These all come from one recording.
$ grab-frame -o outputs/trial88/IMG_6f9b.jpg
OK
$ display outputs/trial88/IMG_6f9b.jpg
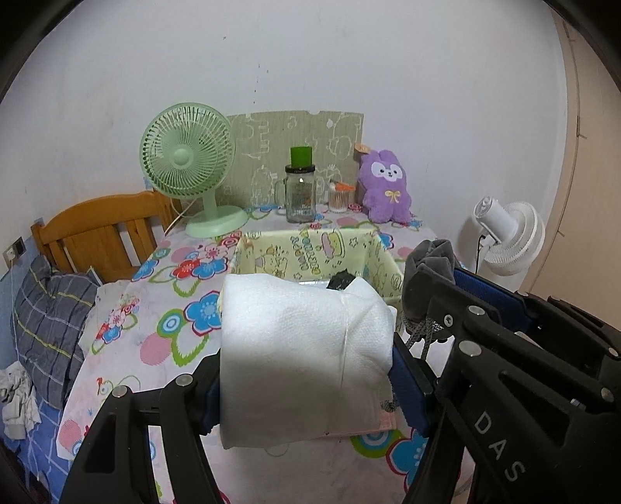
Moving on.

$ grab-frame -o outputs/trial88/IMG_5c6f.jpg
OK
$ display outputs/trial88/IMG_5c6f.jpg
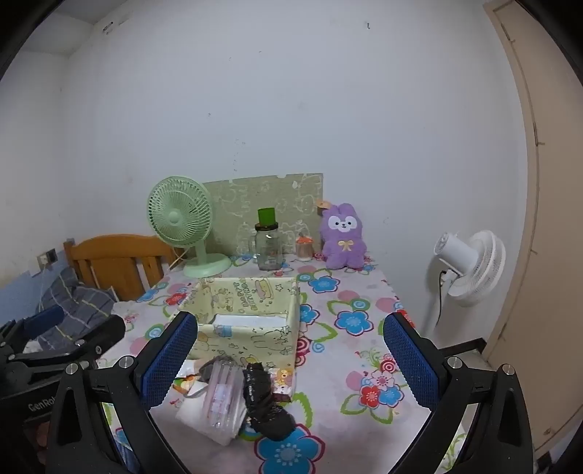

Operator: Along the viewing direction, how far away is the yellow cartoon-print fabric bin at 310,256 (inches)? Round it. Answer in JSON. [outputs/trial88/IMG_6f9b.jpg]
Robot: {"estimate_in": 14}
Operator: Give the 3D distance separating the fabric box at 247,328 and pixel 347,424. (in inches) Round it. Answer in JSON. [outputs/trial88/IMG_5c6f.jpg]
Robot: {"estimate_in": 8}
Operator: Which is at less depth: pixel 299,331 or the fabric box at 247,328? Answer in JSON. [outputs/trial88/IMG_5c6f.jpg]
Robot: {"estimate": "fabric box at 247,328"}
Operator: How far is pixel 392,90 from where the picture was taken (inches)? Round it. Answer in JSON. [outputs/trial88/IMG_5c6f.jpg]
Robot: {"estimate_in": 24}
